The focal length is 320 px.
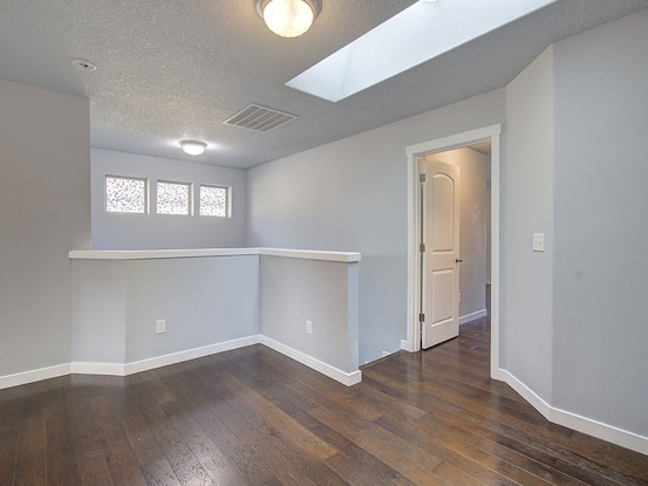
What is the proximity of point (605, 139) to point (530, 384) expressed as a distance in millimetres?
1751

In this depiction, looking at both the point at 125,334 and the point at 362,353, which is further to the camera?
the point at 362,353

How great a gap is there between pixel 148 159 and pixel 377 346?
14.5ft

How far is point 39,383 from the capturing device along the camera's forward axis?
8.64 ft

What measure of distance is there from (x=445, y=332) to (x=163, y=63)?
3813mm

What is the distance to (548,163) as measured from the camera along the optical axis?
87.1 inches

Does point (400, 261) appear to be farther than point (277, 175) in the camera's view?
No

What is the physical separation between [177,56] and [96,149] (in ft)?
10.5

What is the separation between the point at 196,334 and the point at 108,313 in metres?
0.81

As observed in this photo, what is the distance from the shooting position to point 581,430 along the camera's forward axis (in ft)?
6.75

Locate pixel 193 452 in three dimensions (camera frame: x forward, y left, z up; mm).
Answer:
(1814, 750, -1205)

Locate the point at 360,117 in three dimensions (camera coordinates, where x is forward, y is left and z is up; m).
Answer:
(3.41, -0.38, 1.34)

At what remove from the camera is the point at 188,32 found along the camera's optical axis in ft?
6.40

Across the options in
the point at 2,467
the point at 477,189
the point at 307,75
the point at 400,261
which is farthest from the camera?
the point at 477,189

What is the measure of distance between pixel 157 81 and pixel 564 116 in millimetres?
3009

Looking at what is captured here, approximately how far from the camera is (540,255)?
232cm

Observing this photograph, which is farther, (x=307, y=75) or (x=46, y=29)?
(x=307, y=75)

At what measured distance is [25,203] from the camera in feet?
8.59

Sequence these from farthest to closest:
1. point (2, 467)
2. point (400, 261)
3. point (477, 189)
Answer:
point (477, 189)
point (400, 261)
point (2, 467)

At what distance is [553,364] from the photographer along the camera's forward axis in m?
2.19

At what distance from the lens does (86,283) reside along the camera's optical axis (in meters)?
2.85

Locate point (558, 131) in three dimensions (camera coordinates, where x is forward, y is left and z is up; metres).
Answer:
(2.15, -1.55, 0.74)

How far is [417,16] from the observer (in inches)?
92.7
